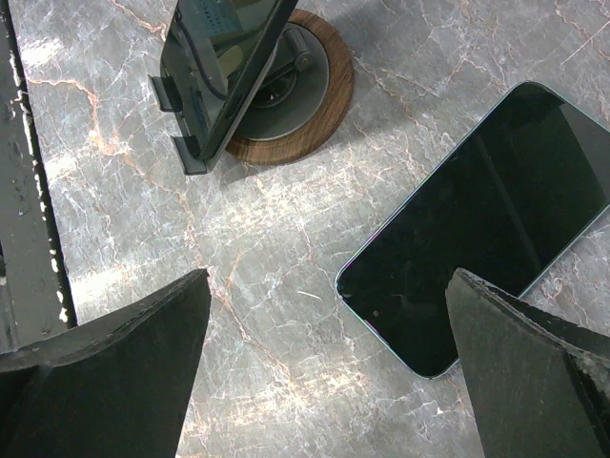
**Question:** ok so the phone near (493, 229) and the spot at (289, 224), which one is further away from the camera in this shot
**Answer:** spot at (289, 224)

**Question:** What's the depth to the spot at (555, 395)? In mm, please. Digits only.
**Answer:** 75

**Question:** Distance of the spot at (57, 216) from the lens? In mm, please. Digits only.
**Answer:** 281

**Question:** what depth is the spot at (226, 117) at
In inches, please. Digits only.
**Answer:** 7.9

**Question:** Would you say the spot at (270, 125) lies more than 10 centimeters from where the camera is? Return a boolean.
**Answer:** True

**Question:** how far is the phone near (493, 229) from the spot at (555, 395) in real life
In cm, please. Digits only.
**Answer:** 13.0

